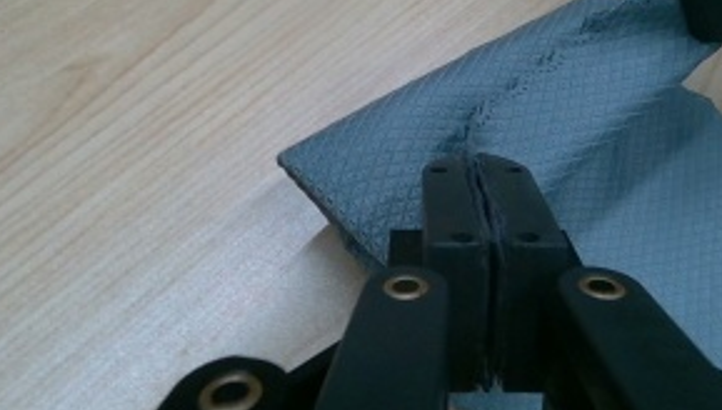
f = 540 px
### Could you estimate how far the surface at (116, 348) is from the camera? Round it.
approx. 5 in

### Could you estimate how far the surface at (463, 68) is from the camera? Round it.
approx. 5 in

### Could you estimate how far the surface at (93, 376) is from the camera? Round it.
approx. 5 in

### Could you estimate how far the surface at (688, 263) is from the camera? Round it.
approx. 5 in

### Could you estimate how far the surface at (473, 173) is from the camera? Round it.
approx. 4 in

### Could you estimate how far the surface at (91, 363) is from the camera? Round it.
approx. 5 in

